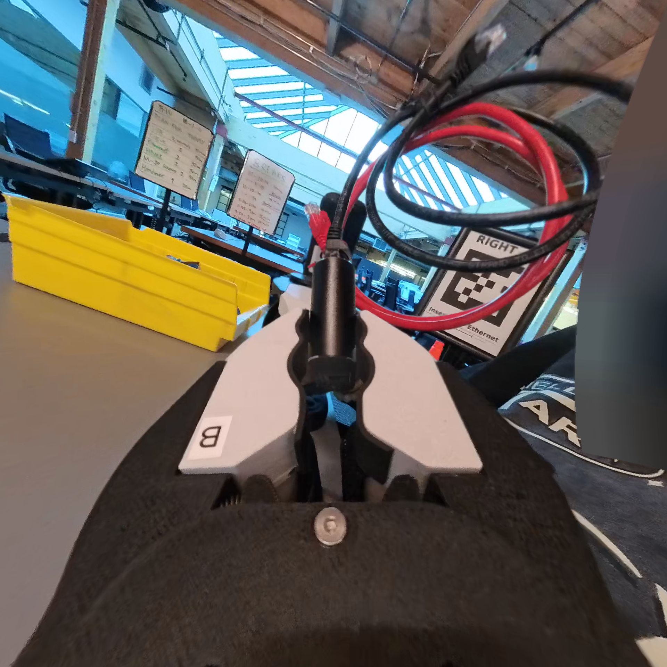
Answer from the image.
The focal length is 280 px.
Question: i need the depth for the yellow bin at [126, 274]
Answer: About 0.354 m from the camera.

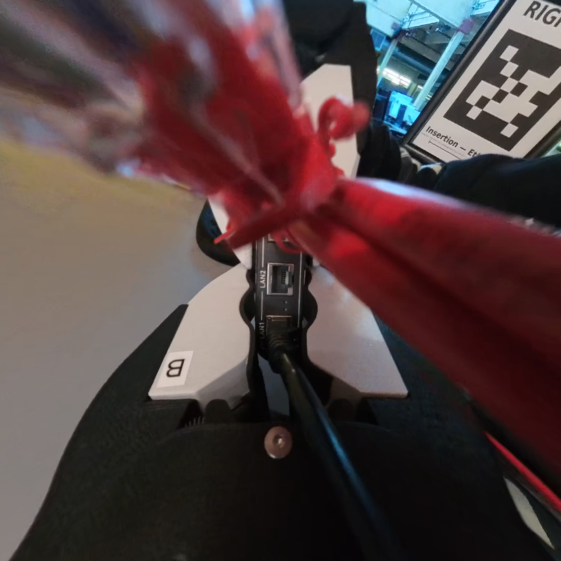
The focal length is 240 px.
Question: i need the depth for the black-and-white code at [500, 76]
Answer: About 0.448 m from the camera.

